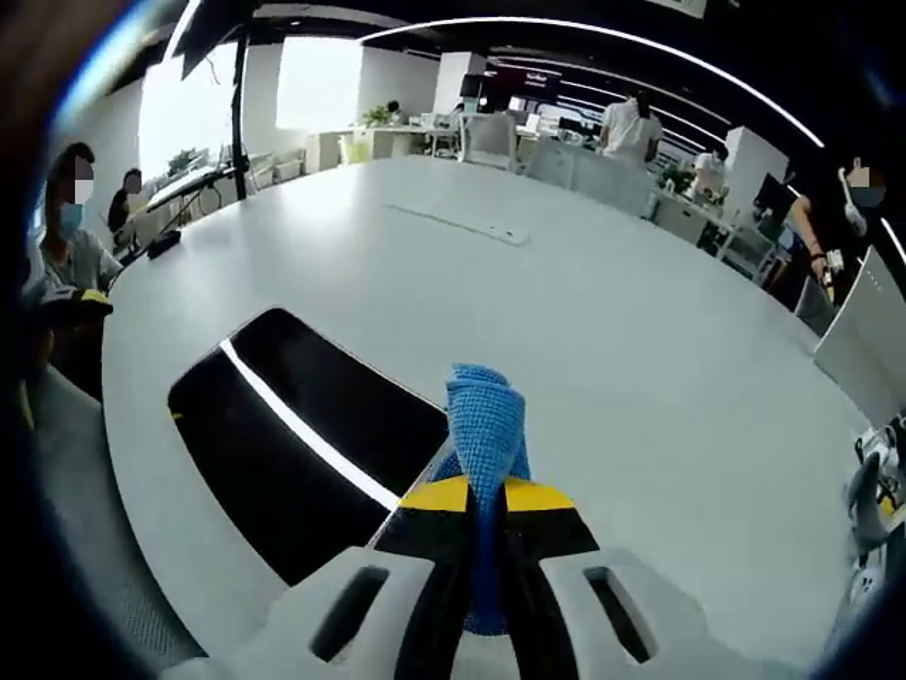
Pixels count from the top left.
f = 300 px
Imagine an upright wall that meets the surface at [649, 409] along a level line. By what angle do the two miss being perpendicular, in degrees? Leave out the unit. 0
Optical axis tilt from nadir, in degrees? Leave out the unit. 48
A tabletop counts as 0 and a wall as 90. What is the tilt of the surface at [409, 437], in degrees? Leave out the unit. 1
